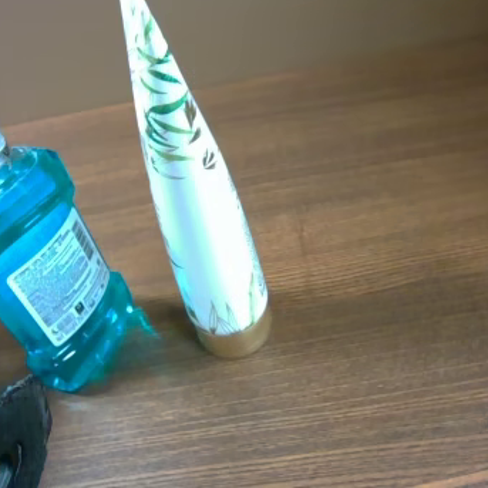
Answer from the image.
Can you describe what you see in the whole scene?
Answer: A white tube with a green leaf pattern stands on its gold-coloured cap on a brown wood-grain surface. To its left is a clear bottle of blue liquid with a white label and barcode, partly cut off by the edge of the view. A black part, likely one of the gripper's fingers, shows at the lower left.
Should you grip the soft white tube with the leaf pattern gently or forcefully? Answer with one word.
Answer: Gently
Tool tip moves 7 cm along its heading. Still short of the white tube located at x=187, y=189 afterwards? (Y/N)
Answer: Y
Is the blue mouthwash bottle located at x=23, y=246 beyond where the jaws end up after a 20 cm advance along their pointing direction? (Y/N)
Answer: N
How far does the white tube located at x=187, y=189 sit to either side of the jaws, in cm? Use signs: + is right.
Answer: -4.3
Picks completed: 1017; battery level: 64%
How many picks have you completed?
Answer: 1017 picks
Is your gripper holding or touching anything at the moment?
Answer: No, the gripper doesn't appear to be holding or touching anything.
